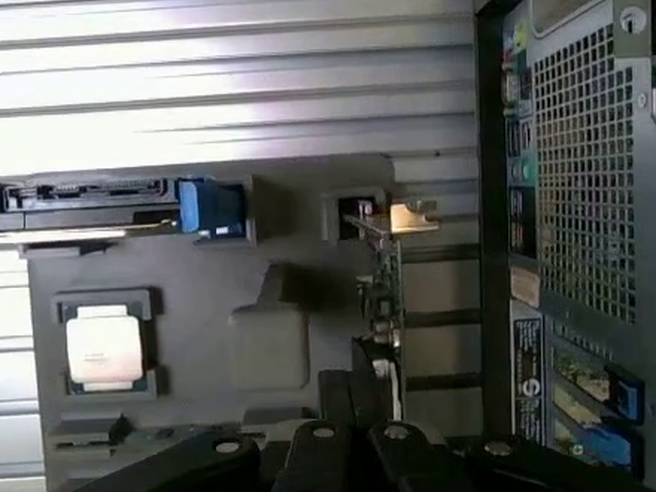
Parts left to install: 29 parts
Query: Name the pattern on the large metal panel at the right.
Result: a grid of small holes
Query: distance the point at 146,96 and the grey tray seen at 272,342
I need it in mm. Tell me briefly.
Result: 197 millimetres
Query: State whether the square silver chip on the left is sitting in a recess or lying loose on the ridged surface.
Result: It is sitting in a recess.
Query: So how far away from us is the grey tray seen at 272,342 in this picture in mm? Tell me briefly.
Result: Close to 203 millimetres.
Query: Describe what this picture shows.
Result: A dark gripper reaches over a grey tray holding computer parts, including a processor chip and a circuit card, on a ridged metallic surface beside an open computer case.
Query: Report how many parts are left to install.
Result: There are 29 parts left to install.
